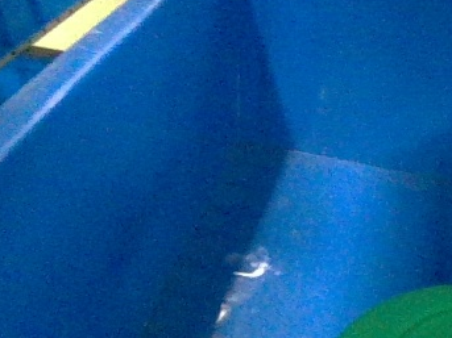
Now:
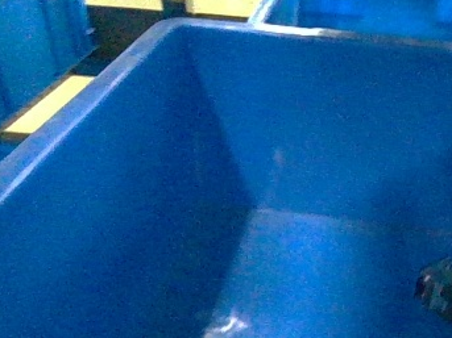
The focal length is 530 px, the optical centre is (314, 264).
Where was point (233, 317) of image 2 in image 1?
[267, 263]
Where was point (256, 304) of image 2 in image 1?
[291, 250]
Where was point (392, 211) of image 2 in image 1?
[438, 164]
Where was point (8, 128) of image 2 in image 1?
[37, 42]
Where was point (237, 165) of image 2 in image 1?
[280, 100]
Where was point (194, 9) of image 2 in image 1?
out of view
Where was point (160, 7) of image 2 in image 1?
out of view
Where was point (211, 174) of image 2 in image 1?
[251, 108]
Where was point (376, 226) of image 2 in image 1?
[420, 179]
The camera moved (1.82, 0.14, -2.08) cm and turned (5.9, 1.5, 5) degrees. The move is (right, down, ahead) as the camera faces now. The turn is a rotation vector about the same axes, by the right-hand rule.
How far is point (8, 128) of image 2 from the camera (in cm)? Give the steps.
Match in image 1: (37, 42)
Lens distortion: small
Corrected for the turn = (37, 42) rotated by (-5.9, -1.5, -5) degrees = (13, 126)
Shift in x = 13 − 8 = 5 px, too small to triangulate
Depth by eye ≈ 64.9 cm
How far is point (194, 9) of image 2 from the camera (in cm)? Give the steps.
Match in image 1: out of view, so can't triangulate
Depth by eye ≈ 80.9 cm
